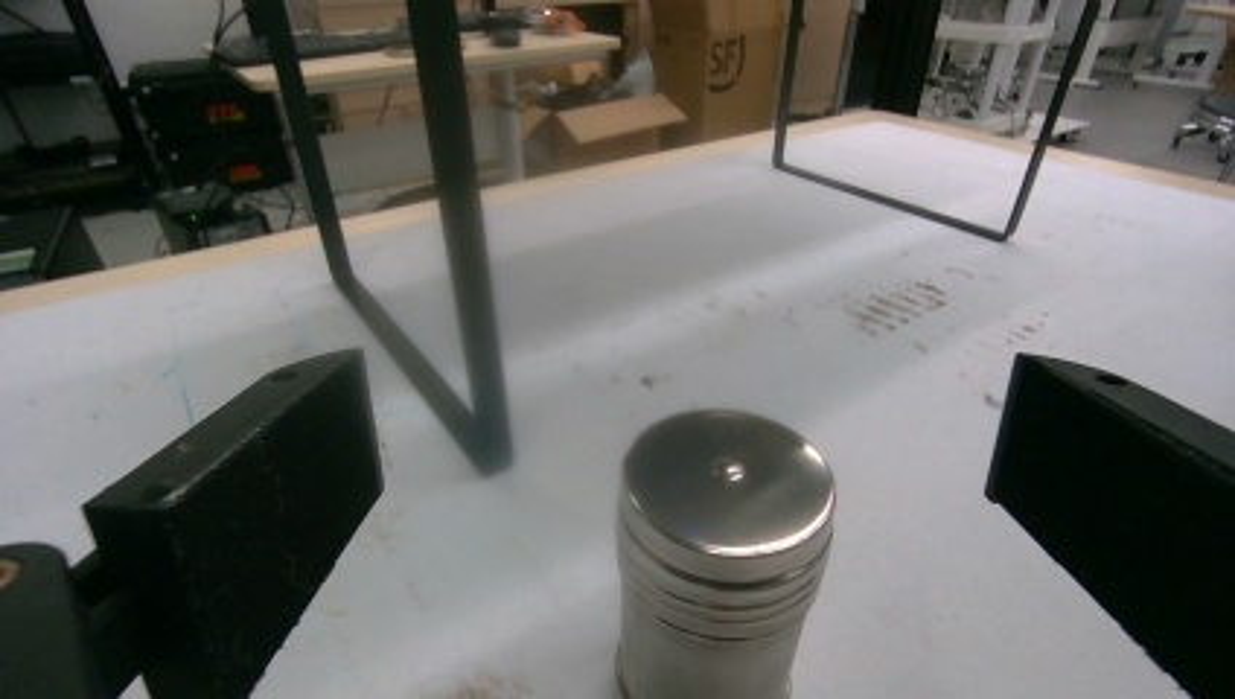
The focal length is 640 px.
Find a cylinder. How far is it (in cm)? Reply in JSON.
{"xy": [726, 502], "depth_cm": 11.3}
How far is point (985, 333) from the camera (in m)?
0.309
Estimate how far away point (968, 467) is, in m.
0.231
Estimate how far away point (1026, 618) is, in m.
0.180
